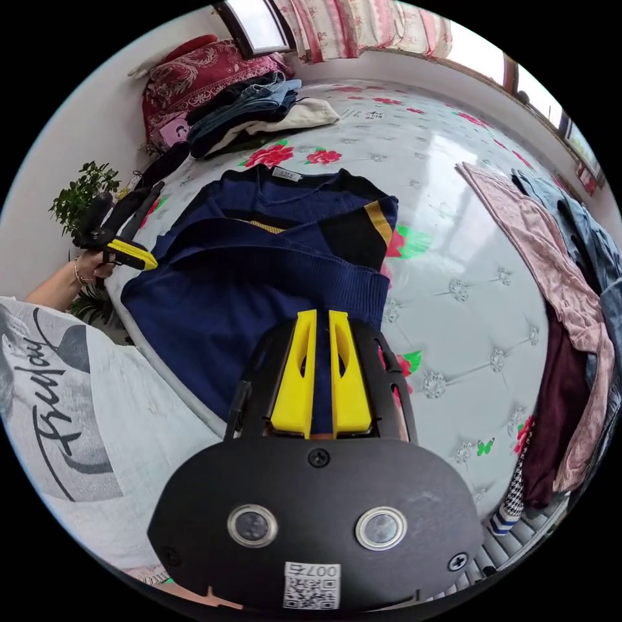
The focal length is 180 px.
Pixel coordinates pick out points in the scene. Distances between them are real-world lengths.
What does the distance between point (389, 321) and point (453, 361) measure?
0.109 meters

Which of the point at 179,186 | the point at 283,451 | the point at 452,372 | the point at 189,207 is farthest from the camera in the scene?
the point at 179,186

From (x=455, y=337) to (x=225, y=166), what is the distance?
0.730 m

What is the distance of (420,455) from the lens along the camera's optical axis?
0.135 ft

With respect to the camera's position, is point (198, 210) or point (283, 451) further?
point (198, 210)

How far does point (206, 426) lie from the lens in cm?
23.5

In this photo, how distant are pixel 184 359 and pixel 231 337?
0.104m

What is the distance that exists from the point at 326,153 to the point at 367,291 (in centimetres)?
40.7

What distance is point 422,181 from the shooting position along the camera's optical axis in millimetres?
282

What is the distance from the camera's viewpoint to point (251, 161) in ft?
1.314

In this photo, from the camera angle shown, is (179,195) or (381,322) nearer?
(381,322)

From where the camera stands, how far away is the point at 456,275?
22.5cm

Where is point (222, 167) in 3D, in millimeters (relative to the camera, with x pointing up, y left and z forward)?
(488, 289, 427)

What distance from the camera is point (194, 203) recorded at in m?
0.369

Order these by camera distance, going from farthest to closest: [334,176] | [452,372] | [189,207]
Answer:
1. [189,207]
2. [334,176]
3. [452,372]

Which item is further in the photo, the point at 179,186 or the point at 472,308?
the point at 179,186

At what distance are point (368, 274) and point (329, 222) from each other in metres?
0.119

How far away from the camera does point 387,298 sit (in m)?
0.236

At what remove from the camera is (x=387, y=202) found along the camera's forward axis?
0.244m

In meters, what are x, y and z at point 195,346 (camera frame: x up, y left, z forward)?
(-0.046, 0.187, 0.255)

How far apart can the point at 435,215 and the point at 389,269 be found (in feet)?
0.535

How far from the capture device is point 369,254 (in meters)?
0.248

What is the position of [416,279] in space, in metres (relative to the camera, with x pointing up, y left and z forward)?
(0.056, -0.153, 0.235)
